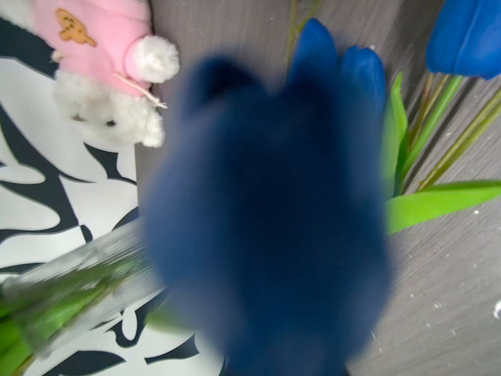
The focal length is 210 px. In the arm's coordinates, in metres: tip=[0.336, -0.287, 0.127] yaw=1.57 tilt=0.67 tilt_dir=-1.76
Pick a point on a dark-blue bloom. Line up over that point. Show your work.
Dark-blue bloom: pixel (481, 34)
Spot straight below the gripper: (364, 210)
Error right in the picture: about 0.047 m
Error up in the picture: about 0.103 m
Picture right, in the arm's axes = (cos(yaw), sin(yaw)) = (cos(1.57), sin(1.57)) = (0.001, 1.000)
Picture up, in the arm's axes = (-sin(yaw), cos(yaw)) = (-1.000, 0.001)
Move = error right * picture right + error up * picture up = 0.047 * (0.001, 1.000) + 0.103 * (-1.000, 0.001) = (-0.103, 0.047) m
Goal = tip + move = (0.336, -0.287) + (-0.103, 0.047) = (0.233, -0.240) m
Length of the move = sqrt((-0.103)^2 + 0.047^2) = 0.113 m
Lined up before the move (within 0.02 m)? 0.113 >= 0.02, so no
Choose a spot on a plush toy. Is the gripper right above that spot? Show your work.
Plush toy: pixel (112, 58)
Spot straight below the gripper: (364, 210)
Error right in the picture: about -0.295 m
Error up in the picture: about 0.127 m
Picture right, in the arm's axes = (cos(yaw), sin(yaw)) = (cos(1.57), sin(1.57)) = (0.001, 1.000)
Picture up, in the arm's axes = (-sin(yaw), cos(yaw)) = (-1.000, 0.001)
Move = error right * picture right + error up * picture up = -0.295 * (0.001, 1.000) + 0.127 * (-1.000, 0.001) = (-0.127, -0.295) m
Goal = tip + move = (0.336, -0.287) + (-0.127, -0.295) = (0.209, -0.582) m
Length of the move = sqrt((-0.127)^2 + (-0.295)^2) = 0.321 m
Lined up (within 0.02 m)? 0.321 >= 0.02, so no
